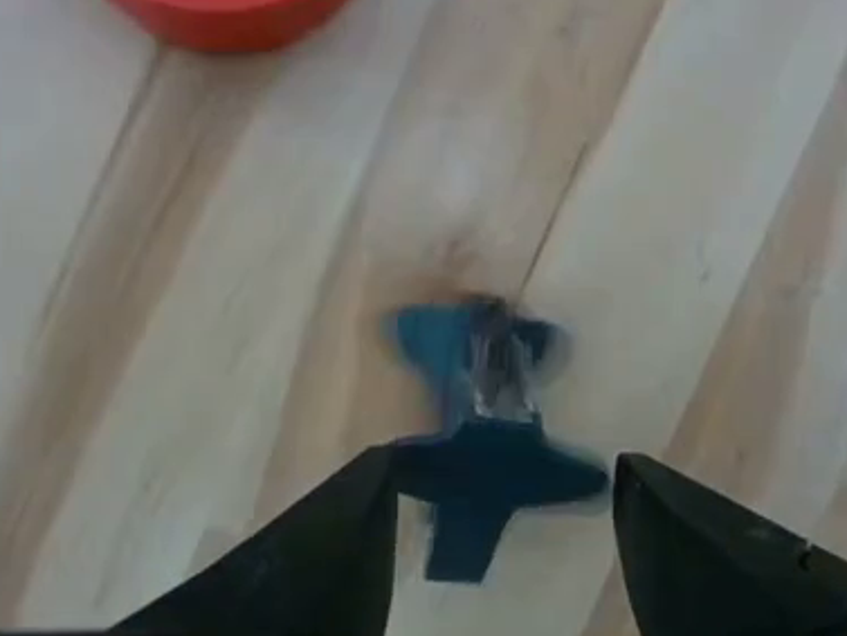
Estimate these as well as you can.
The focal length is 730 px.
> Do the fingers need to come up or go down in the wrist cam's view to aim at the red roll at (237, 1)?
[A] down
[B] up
B
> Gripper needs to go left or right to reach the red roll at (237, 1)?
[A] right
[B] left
B
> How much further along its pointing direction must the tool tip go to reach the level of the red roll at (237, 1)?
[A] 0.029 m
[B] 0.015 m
A
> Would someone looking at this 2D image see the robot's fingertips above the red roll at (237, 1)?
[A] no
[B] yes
A
